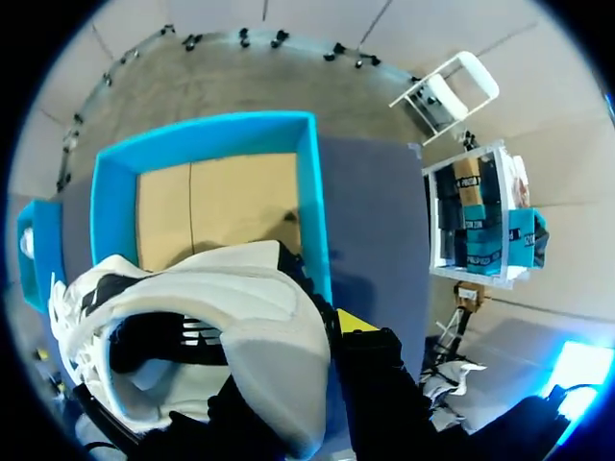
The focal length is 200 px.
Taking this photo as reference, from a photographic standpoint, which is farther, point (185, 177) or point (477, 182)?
point (477, 182)

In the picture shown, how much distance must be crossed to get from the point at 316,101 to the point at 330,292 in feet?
4.541

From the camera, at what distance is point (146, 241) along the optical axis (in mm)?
296

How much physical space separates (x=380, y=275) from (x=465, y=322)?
1.797 m

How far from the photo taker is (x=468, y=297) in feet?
4.399

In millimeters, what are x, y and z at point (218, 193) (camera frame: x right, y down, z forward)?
(-190, -80, 337)

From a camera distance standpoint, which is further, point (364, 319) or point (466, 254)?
point (466, 254)

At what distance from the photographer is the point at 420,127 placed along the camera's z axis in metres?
1.441

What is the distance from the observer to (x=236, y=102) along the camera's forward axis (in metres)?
1.048

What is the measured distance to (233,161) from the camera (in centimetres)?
34.2

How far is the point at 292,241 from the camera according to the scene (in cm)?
37.5

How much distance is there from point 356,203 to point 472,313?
6.134ft

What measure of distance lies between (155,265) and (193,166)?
0.212 metres

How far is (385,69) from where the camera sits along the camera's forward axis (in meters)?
1.362

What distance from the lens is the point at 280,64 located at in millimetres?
1114

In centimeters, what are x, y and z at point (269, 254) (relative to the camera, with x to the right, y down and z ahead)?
(-3.0, 1.0, 11.7)

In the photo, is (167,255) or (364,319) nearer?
(167,255)

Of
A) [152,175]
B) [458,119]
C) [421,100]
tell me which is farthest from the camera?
[421,100]

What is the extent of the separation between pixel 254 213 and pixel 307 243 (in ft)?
0.388

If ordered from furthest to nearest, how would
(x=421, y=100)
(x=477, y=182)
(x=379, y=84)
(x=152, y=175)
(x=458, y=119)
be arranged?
(x=421, y=100)
(x=379, y=84)
(x=458, y=119)
(x=477, y=182)
(x=152, y=175)

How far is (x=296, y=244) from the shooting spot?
376mm

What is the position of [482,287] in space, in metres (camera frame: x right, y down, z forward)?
(1.366, 0.434, 1.267)

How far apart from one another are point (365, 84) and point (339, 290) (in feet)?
5.448
